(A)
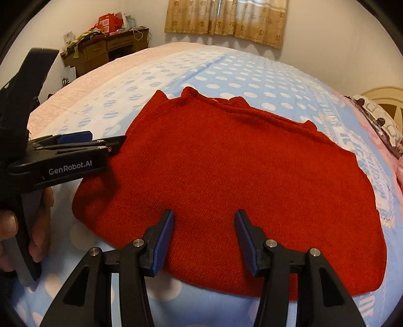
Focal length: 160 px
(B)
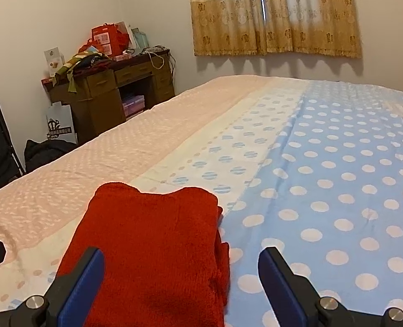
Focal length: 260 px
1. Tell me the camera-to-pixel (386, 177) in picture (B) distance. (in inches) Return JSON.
{"result_in": 15.7}
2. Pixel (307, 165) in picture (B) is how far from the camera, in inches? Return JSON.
{"result_in": 18.3}
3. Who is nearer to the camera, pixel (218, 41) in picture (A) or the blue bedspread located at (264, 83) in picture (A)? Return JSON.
{"result": "blue bedspread located at (264, 83) in picture (A)"}
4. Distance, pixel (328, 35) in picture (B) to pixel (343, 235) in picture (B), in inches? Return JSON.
{"result_in": 79.6}
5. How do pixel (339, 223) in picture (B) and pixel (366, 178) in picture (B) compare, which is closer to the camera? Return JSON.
{"result": "pixel (339, 223) in picture (B)"}
